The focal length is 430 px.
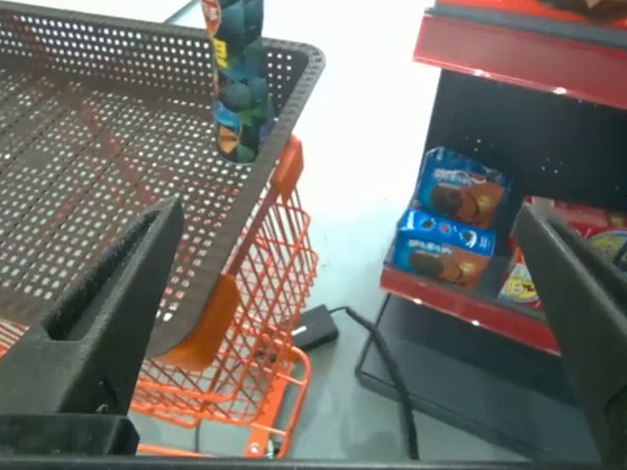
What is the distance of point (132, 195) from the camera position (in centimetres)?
42.8

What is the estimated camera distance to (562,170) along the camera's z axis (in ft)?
2.249

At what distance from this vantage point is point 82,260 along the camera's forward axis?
0.380 meters

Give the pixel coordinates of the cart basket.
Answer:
(289, 59)

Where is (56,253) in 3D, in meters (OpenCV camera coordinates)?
(-0.231, 0.017, 0.381)

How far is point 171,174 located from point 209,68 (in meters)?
0.142

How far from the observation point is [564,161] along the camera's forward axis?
677 mm

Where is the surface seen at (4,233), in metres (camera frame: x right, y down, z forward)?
(-0.290, -0.002, 0.397)

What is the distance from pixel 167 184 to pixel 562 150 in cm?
59.6

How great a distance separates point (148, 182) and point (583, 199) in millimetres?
664

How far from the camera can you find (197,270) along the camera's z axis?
11.24 inches

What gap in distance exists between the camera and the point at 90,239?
39.2 cm

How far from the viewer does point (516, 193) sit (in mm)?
731

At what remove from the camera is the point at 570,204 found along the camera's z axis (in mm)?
676
